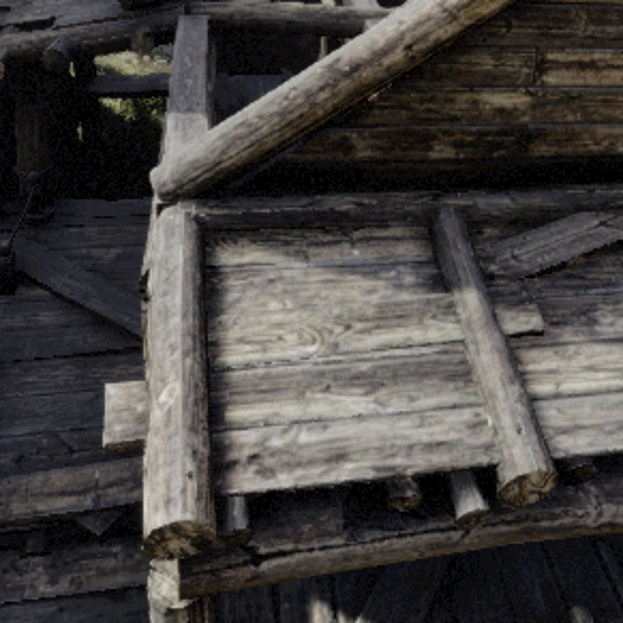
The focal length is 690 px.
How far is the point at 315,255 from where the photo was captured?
5483mm

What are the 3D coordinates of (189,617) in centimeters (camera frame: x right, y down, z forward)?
(-76, 193, 489)

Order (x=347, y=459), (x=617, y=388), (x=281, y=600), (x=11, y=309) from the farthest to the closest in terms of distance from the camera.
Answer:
(x=11, y=309)
(x=281, y=600)
(x=617, y=388)
(x=347, y=459)

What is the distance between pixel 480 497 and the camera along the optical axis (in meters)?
4.58

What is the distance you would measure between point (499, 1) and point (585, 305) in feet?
8.04

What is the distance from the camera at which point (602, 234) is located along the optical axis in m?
5.51

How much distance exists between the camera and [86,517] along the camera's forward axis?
7.12 metres

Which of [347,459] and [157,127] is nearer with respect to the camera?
[347,459]

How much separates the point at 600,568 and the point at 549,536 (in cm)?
235

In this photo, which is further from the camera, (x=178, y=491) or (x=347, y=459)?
(x=347, y=459)

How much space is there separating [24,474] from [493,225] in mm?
5226

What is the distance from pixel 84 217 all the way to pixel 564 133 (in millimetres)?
7445

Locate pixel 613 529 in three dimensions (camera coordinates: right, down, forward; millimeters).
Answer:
(2152, 1515, 4973)

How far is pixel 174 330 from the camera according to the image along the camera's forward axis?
4832 mm

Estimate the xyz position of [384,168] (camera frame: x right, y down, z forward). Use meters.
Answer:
(0.63, -1.25, 5.73)

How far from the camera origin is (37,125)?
957 cm

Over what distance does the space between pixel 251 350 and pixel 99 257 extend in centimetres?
563

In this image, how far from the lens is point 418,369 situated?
4965 millimetres

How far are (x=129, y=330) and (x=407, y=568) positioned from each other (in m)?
4.26

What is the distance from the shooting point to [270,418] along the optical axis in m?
4.72

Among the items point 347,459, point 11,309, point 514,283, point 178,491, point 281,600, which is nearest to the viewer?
point 178,491

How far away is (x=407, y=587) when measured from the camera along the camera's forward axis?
6.59m
